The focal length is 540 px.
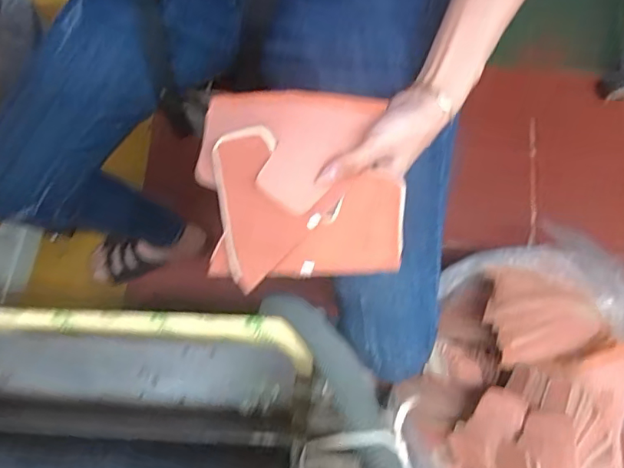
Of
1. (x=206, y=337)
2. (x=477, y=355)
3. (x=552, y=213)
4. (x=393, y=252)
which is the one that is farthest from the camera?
(x=552, y=213)

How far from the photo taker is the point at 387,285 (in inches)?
20.62

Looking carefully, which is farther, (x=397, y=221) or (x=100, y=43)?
(x=100, y=43)

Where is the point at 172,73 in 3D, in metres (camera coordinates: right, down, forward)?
(-0.143, -0.164, 0.548)

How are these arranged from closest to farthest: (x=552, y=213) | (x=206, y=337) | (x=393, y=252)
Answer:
(x=393, y=252) < (x=206, y=337) < (x=552, y=213)

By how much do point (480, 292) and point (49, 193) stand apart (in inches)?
25.74

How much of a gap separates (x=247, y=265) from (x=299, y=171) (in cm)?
8.8

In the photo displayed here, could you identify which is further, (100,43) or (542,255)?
(542,255)

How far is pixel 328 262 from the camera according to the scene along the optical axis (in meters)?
0.440

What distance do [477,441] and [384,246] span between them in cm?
42.8

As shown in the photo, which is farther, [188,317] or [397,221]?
[188,317]

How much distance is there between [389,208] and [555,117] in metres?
0.812

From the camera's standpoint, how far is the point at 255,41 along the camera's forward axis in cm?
49.0

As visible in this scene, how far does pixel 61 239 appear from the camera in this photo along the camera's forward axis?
108.3 cm

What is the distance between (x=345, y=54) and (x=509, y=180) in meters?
0.724

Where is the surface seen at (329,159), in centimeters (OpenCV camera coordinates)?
(1.5, -6.2, 44.5)

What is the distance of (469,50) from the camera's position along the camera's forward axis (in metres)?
0.434

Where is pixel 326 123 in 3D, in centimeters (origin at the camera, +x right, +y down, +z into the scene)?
(1.2, -9.4, 45.6)

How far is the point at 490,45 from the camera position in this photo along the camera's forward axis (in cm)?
43.5

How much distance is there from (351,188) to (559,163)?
0.794m

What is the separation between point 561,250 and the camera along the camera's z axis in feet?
2.663

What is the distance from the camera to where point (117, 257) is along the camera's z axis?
1.023 meters

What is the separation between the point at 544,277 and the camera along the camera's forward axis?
2.608 feet
